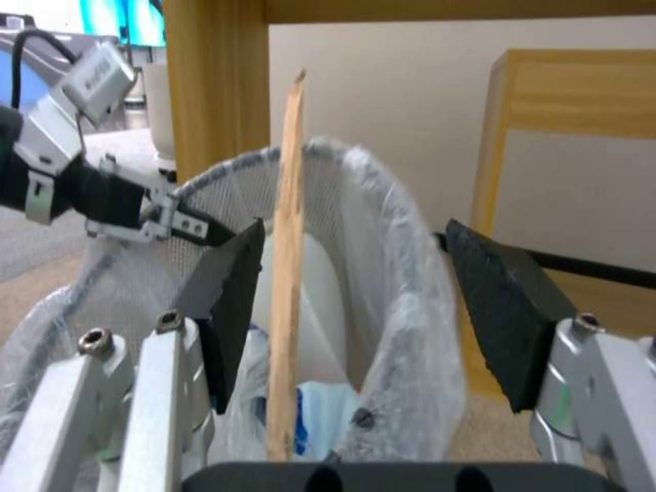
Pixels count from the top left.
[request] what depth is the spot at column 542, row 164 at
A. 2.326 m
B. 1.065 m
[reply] B
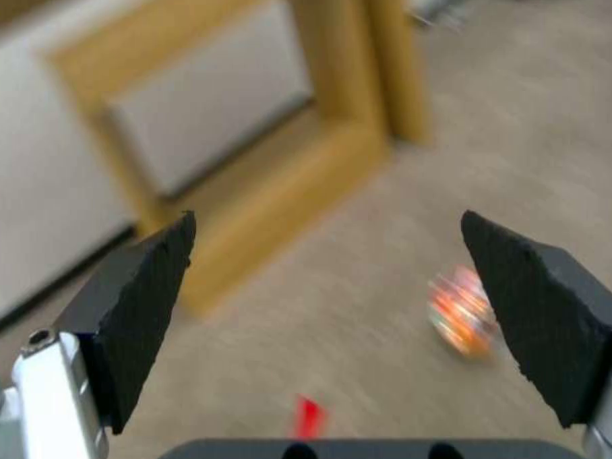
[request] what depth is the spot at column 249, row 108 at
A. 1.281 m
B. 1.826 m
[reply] A
